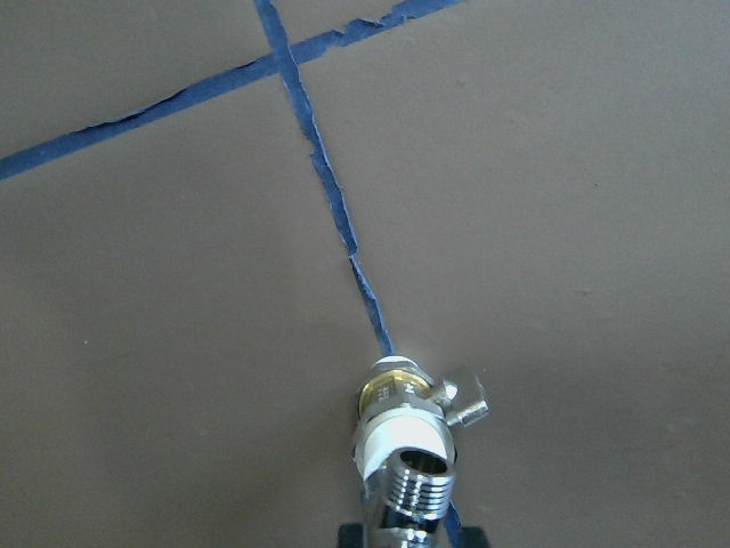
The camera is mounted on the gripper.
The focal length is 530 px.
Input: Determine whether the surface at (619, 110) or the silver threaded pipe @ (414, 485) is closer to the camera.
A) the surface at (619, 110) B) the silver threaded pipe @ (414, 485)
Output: B
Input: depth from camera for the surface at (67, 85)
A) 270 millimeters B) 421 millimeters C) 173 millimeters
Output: A
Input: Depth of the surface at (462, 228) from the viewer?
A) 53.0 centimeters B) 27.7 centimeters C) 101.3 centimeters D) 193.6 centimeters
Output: B
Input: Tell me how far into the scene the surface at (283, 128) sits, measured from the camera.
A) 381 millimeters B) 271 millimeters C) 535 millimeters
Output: B
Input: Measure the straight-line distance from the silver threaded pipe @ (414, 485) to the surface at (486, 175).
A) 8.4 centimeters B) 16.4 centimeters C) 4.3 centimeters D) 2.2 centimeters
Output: B
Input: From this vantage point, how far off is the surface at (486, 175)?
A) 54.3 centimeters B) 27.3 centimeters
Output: B
